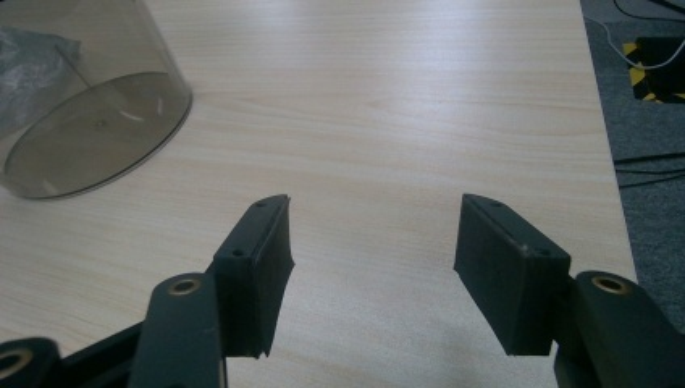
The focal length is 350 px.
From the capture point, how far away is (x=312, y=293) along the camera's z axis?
154mm

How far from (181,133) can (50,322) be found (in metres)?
0.132

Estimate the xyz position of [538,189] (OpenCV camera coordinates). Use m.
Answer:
(0.093, -0.002, 0.166)

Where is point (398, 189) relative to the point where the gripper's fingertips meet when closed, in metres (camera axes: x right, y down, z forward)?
(0.020, -0.009, 0.069)

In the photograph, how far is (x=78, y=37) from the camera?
184 millimetres

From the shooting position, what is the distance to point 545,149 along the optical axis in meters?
0.180

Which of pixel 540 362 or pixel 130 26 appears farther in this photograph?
pixel 130 26

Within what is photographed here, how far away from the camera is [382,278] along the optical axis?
152 millimetres

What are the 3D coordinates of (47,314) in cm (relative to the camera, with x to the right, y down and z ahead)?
(-14.3, 5.8, 16.9)

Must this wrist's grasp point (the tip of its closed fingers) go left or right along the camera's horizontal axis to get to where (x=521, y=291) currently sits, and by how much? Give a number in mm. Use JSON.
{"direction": "right", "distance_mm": 27}

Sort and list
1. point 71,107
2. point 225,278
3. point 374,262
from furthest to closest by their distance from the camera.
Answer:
point 71,107
point 374,262
point 225,278

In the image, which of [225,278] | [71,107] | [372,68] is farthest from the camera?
[372,68]

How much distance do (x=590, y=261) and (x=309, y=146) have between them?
15.1 cm

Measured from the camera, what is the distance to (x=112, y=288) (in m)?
0.172

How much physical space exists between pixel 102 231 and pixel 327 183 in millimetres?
130

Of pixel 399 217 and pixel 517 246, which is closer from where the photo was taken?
pixel 517 246

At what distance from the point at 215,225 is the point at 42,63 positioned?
12.1 centimetres

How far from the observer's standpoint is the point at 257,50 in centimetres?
30.2

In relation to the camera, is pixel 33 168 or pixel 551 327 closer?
pixel 551 327

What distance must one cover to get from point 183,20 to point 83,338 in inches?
13.43

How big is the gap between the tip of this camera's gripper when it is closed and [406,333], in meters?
0.056

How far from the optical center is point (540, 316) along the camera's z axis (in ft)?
0.233

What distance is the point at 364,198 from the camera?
18.1cm

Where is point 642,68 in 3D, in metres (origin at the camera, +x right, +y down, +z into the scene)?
(0.972, -0.406, 1.129)

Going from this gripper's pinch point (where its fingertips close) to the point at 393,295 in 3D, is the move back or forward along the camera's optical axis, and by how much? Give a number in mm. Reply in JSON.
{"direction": "forward", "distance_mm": 34}

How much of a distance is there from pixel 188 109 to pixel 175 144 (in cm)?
3.5

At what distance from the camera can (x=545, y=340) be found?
7.2cm
